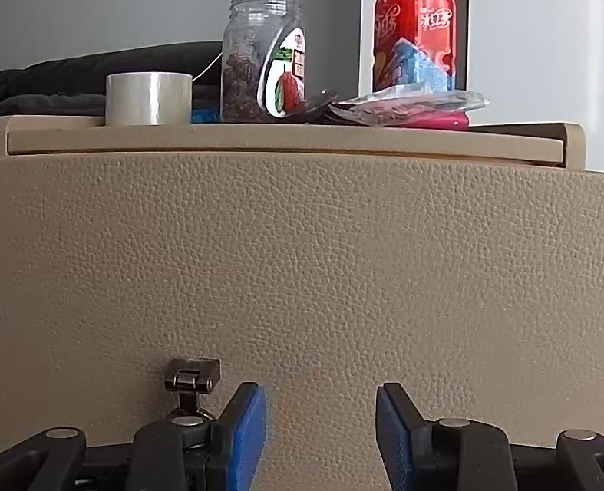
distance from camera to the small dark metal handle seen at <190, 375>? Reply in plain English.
It's roughly 198 mm from the lens.
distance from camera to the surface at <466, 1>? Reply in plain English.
It's roughly 1113 mm from the lens.
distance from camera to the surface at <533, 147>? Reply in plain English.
It's roughly 376 mm from the lens.
